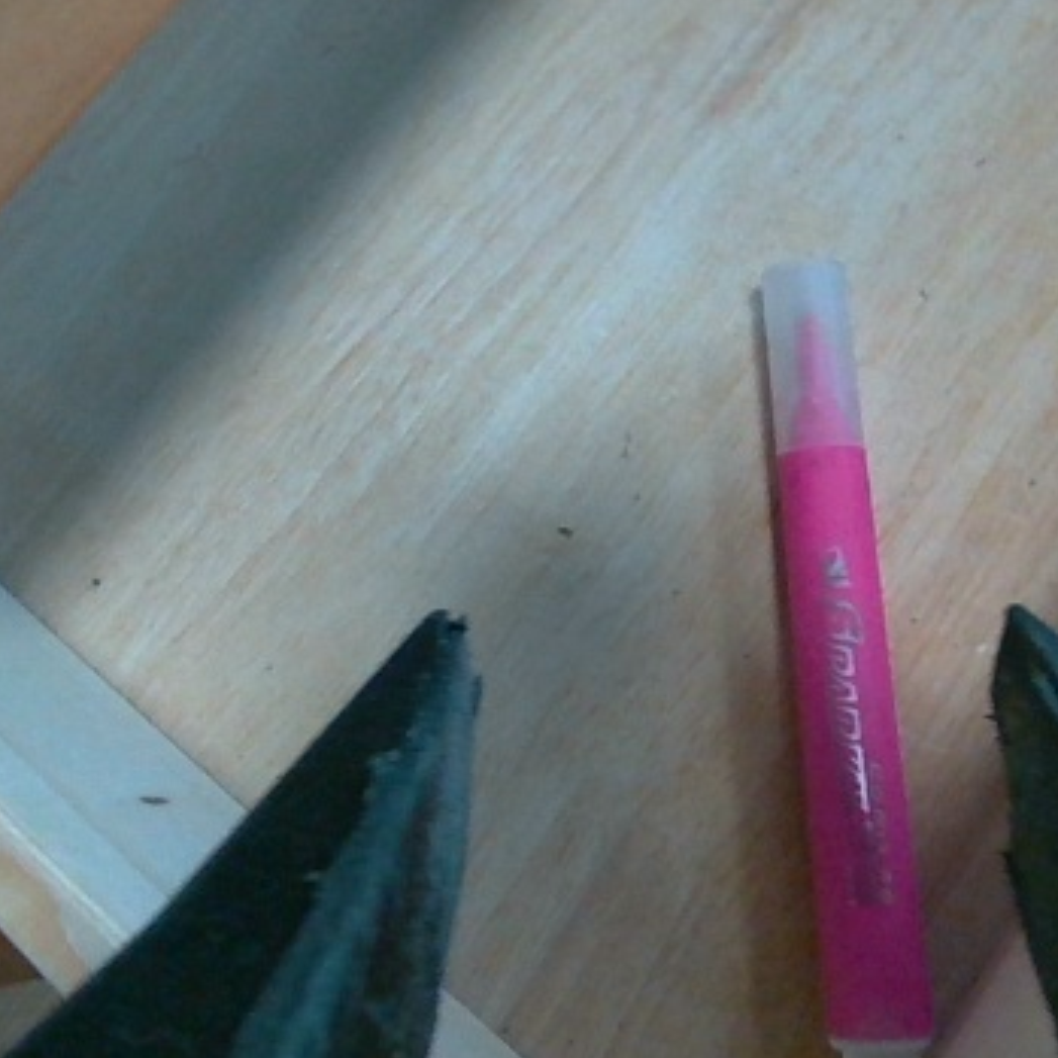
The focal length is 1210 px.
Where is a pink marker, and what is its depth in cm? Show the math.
Position in the image: (844, 744)
Opposite edges: (792, 677), (888, 667)
Span in pixels = sqrt((888 - 792)^2 + (677 - 667)^2) = 97 px
Real span: about 1.6 cm
Distance from the camera = focal length * real span / span in pixels = 1210 * 1.6 / 97 = 20.0 cm
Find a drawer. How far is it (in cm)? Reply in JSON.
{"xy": [538, 289], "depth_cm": 24.5}
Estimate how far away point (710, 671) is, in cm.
21.5
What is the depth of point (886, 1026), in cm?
18.0
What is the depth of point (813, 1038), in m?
0.192
